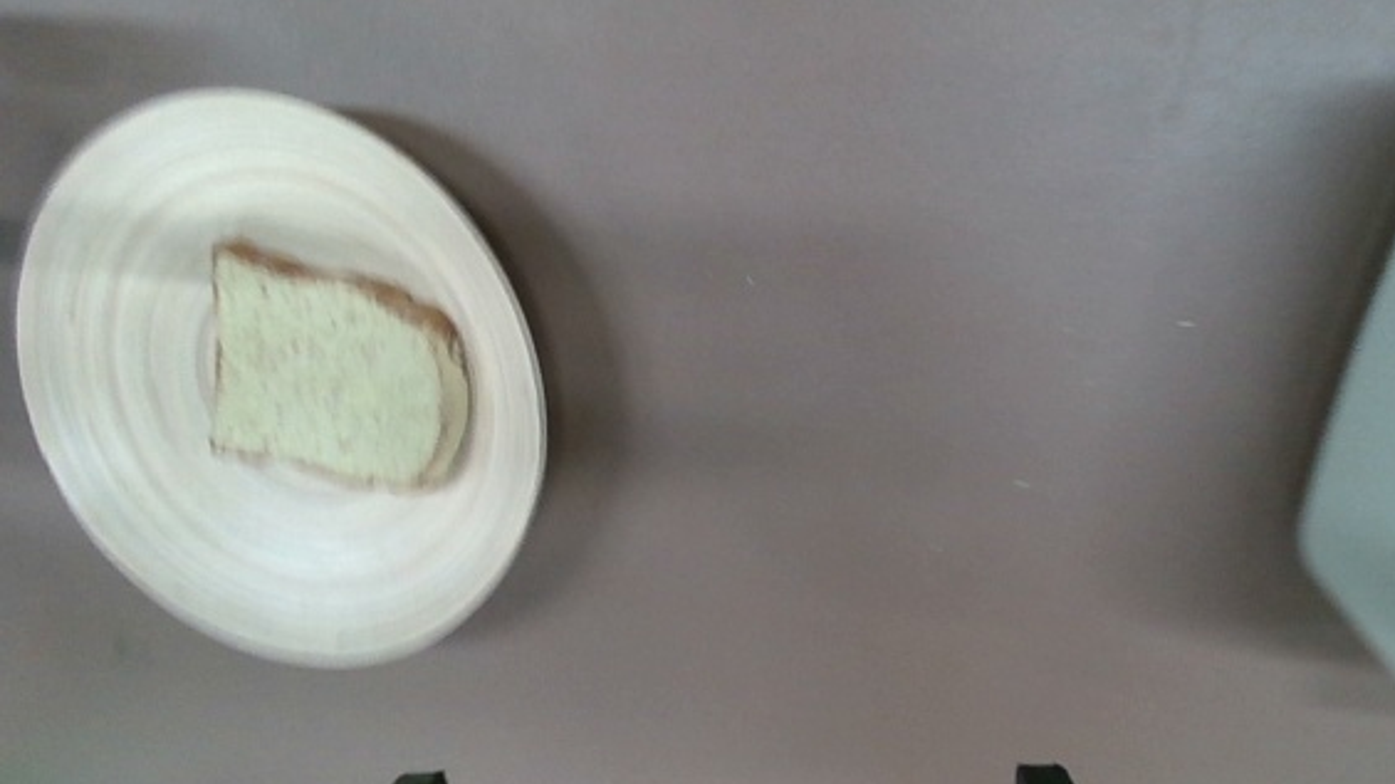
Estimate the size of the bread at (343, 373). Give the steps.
Actual span ≈ 13.4 cm
Edges: (220, 344), (470, 404)
Span in pixels = sqrt((470 - 220)^2 + (404 - 344)^2) = 257 px
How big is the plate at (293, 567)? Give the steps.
Actual span ≈ 30.3 cm
Edges: (68, 166), (491, 589)
Span in pixels = sqrt((491 - 68)^2 + (589 - 166)^2) = 598 px
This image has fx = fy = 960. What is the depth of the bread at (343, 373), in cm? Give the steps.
Depth = focal length * actual span / span in pixels = 960 * 13.4 / 257 = 50.1 cm
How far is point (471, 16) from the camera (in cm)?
46.3
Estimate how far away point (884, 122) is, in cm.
44.6
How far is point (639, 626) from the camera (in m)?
0.542
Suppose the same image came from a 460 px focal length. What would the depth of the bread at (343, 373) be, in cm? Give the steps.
Depth = focal length * actual span / span in pixels = 460 * 13.4 / 257 = 24.0 cm
